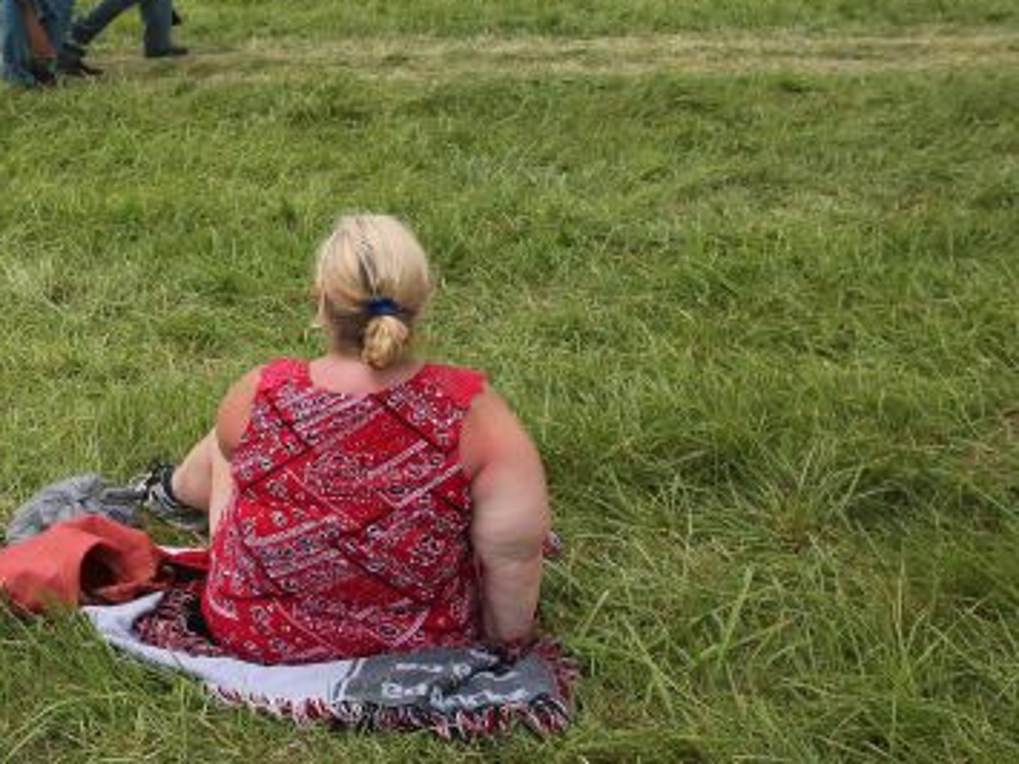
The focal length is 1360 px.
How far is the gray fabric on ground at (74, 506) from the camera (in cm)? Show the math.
Endpoints: (6, 525), (143, 508)
Real span ≈ 38.2 cm
Span in pixels = √((143 − 6)² + (525 − 508)²) = 138 px
Distance = focal length × real span / span in pixels = 1360 × 38.2 / 138 = 376.5 cm
